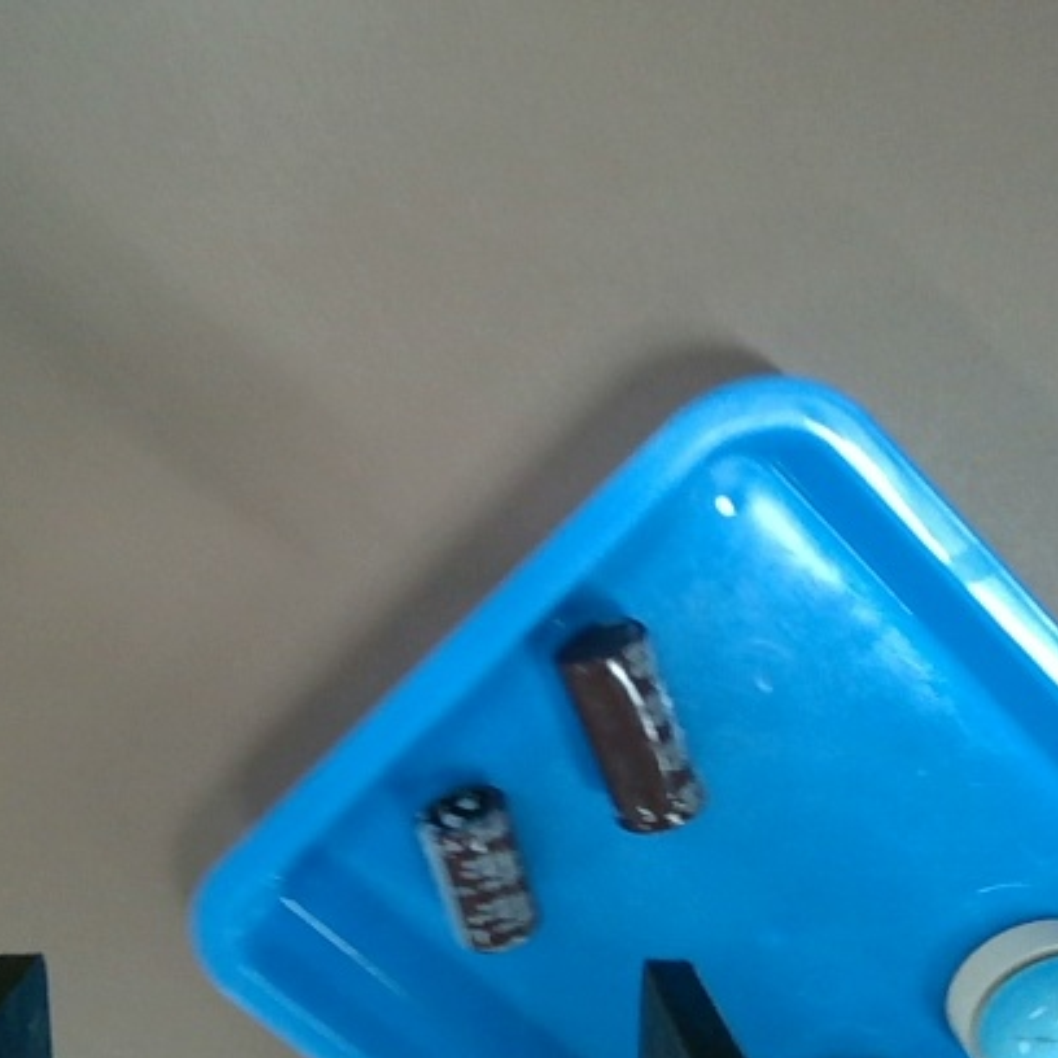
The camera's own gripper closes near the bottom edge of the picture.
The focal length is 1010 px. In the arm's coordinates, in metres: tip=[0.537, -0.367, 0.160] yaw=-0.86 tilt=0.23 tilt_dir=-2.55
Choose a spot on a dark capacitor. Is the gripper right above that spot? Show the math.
Dark capacitor: at (610, 667)
Going straight down, the gripper lands at: (383, 703)
Gap right in the image ≈ 0.066 m
Gap up in the image ≈ 0.011 m
Image right, in the arm's axes = (cos(yaw), sin(yaw)) = (cos(-0.86), sin(-0.86)) = (0.652, -0.758)
Image up, in the arm's axes = (-sin(yaw), cos(yaw)) = (0.758, 0.652)
Move = gap right × image right + gap up × image up = 0.066 × (0.652, -0.758) + 0.011 × (0.758, 0.652) = (0.051, -0.043) m
New position = tip + move = (0.537, -0.367) + (0.051, -0.043) = (0.588, -0.410) m
Distance to move = √(0.051² + (-0.043)²) = 0.067 m
Lined up (within 0.02 m)? 0.067 ≥ 0.02, so no
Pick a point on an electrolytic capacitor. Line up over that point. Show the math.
Electrolytic capacitor: at (465, 828)
Going straight down, the gripper lands at: (383, 703)
Gap right in the image ≈ 0.024 m
Gap up in the image ≈ -0.041 m
Image right, in the arm's axes = (cos(yaw), sin(yaw)) = (cos(-0.86), sin(-0.86)) = (0.652, -0.758)
Image up, in the arm's axes = (-sin(yaw), cos(yaw)) = (0.758, 0.652)
Move = gap right × image right + gap up × image up = 0.024 × (0.652, -0.758) + (-0.041) × (0.758, 0.652) = (-0.015, -0.045) m
New position = tip + move = (0.537, -0.367) + (-0.015, -0.045) = (0.522, -0.412) m
Distance to move = √((-0.015)² + (-0.045)²) = 0.047 m
Already lined up (within 0.02 m)? 0.047 ≥ 0.02, so no
